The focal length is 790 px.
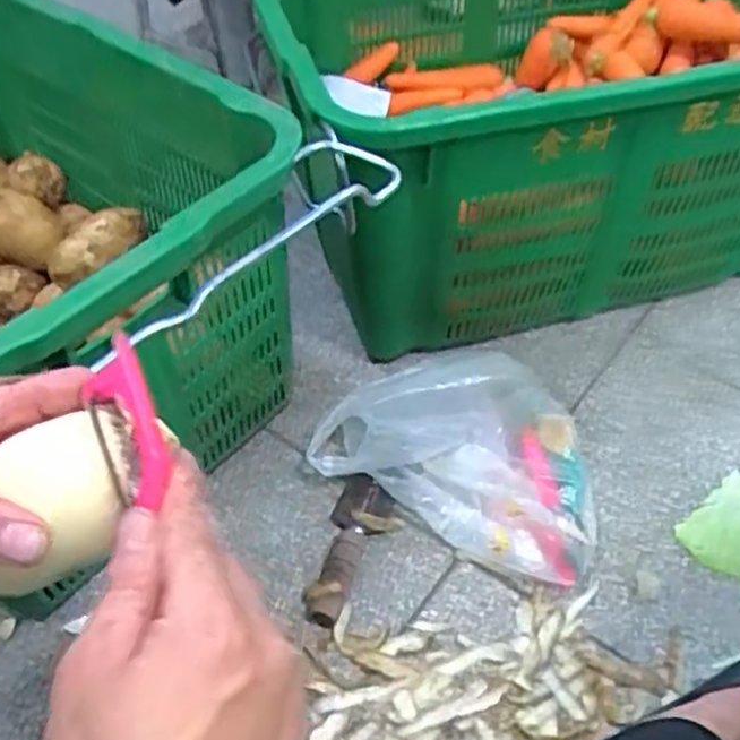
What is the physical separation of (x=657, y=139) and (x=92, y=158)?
67.4 cm

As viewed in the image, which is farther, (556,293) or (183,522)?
(556,293)

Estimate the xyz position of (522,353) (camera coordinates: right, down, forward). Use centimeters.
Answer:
(19.4, -2.1, 100.3)

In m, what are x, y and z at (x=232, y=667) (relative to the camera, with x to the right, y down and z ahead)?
(-0.046, 0.099, 0.262)

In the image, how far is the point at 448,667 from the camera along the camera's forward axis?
743 millimetres

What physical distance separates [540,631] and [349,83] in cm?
82.2

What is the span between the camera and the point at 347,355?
39.99 inches

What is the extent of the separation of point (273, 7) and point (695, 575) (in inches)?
30.25

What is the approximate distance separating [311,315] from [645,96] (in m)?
0.502

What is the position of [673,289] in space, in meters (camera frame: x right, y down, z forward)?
(0.395, -0.105, 1.021)

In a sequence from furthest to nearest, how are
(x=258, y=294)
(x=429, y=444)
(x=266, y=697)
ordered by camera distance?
(x=429, y=444) > (x=258, y=294) > (x=266, y=697)

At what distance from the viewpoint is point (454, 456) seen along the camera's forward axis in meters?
0.892

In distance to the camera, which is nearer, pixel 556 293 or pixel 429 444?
pixel 429 444

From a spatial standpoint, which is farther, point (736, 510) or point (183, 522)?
point (736, 510)

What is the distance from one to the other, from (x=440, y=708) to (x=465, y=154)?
1.714ft

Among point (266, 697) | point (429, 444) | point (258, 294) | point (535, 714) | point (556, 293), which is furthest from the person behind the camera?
point (556, 293)

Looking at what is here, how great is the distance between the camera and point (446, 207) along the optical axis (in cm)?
84.3

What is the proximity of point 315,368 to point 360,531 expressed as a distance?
24.9 cm

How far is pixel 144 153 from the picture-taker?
91.4 cm

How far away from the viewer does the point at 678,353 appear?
1.001 metres

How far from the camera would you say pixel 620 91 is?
73.3cm

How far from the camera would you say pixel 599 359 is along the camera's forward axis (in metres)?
0.997

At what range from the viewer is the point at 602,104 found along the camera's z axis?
728 millimetres
